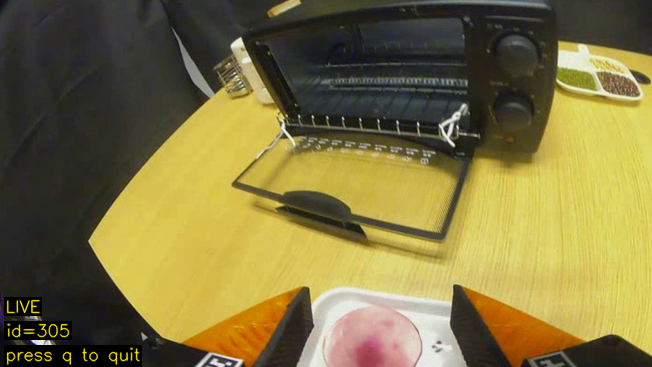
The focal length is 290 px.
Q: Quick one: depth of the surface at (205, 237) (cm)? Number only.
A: 36.6
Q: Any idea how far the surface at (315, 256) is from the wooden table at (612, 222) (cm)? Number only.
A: 30.6
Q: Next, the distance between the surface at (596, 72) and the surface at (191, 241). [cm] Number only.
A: 71.2
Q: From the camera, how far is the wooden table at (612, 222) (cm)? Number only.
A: 17.0
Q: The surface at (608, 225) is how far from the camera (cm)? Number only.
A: 17.2
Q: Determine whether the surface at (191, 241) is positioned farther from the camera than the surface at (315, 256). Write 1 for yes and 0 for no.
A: 1
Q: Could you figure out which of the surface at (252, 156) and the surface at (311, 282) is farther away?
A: surface at (252, 156)
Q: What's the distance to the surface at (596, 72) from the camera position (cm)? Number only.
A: 28.5
